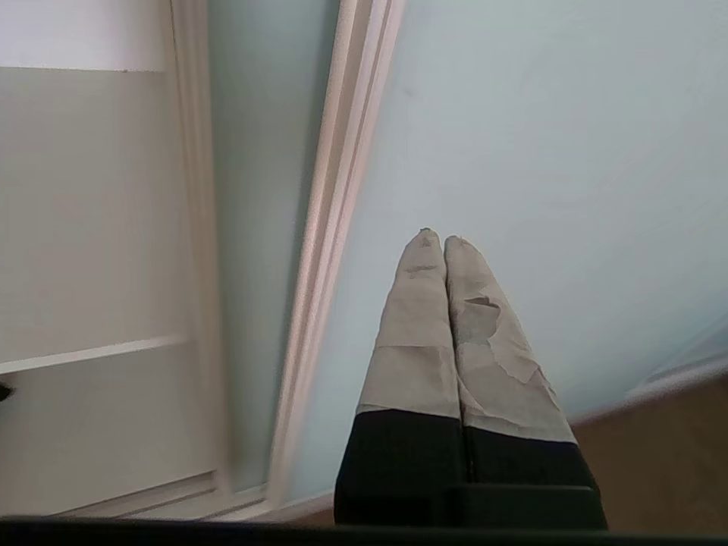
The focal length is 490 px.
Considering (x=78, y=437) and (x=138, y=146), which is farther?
(x=78, y=437)

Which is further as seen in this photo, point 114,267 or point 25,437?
point 25,437

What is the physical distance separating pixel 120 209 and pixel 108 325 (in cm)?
17.1

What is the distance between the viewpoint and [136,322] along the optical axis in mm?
521

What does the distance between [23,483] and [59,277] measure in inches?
19.81

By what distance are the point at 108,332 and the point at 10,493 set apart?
52.7 cm

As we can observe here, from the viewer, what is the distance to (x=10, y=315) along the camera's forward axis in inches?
19.72

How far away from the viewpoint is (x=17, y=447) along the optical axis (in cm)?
85.6

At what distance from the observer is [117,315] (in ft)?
1.71

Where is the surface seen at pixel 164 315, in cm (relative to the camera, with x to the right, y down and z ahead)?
(-21.2, 4.6, 53.2)

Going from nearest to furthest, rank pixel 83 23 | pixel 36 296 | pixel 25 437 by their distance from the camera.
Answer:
pixel 36 296, pixel 83 23, pixel 25 437

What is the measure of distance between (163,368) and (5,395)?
25.3 cm

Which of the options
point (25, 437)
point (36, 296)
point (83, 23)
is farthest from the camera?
point (25, 437)

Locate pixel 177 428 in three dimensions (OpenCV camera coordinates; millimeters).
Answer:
(-347, 291, 927)

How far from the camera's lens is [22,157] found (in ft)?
2.10

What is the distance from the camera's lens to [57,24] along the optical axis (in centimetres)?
64.9

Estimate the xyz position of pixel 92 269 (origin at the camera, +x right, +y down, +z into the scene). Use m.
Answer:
(-0.298, -0.004, 0.553)

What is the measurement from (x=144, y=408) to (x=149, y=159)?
0.50m

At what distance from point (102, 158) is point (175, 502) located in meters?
0.58

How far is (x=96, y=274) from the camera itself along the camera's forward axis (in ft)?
1.80

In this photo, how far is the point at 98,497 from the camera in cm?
83.3

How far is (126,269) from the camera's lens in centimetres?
56.1

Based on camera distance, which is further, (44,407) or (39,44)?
(44,407)
